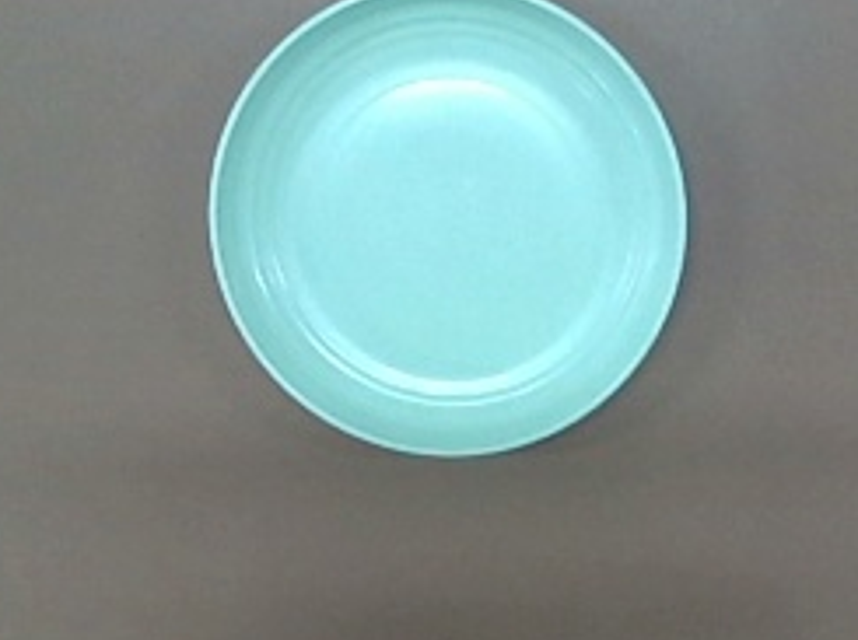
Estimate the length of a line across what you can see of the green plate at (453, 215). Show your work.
Physical size ≈ 19.9 cm
Opposite edges: (208, 218), (688, 218)
Size in the image = 688 − 208 = 480 px
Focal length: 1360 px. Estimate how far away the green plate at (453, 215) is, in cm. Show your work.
Distance = focal length × physical size / size in the image = 1360 × 19.9 / 480 = 56.4 cm
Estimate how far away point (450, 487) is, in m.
0.614
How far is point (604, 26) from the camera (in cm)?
56.6
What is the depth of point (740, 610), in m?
0.626
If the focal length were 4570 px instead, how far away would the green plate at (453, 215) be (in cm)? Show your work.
Distance = focal length × physical size / size in the image = 4570 × 19.9 / 480 = 189.5 cm
